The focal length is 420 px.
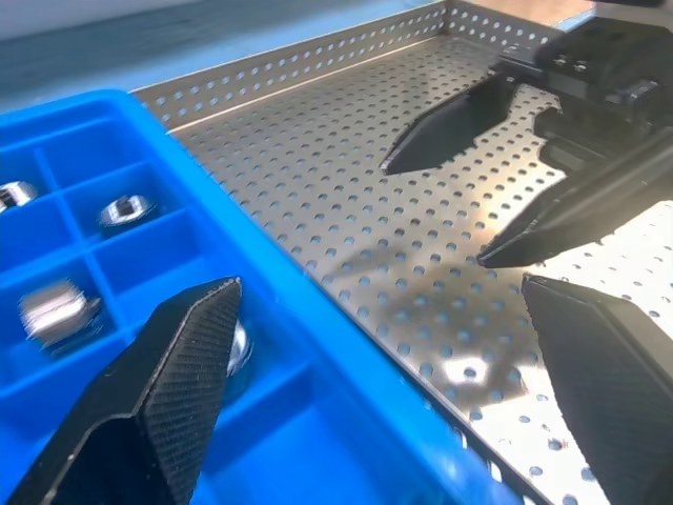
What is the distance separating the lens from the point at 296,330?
0.531 feet

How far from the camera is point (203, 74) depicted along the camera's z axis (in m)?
0.350

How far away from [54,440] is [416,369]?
17.4cm

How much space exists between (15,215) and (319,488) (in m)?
0.203

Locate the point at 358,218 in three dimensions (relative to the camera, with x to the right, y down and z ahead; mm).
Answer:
(14, -24, 287)

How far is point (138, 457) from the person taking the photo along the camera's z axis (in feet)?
0.197

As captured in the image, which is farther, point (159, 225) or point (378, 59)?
point (378, 59)

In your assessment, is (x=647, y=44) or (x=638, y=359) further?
(x=647, y=44)

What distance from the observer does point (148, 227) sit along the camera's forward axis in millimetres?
206

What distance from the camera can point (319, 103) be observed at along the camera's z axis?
0.394 meters

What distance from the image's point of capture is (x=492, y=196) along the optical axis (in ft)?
0.990

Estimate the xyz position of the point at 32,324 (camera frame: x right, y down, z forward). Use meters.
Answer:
(-0.131, 0.031, 0.176)

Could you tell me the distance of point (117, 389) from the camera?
0.062 m

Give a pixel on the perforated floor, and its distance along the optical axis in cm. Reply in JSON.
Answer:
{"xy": [347, 189], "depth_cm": 30.8}

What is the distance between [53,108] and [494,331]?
282mm

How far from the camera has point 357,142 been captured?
1.144ft

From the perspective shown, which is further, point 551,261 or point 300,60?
point 300,60

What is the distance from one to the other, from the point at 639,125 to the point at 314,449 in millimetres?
172
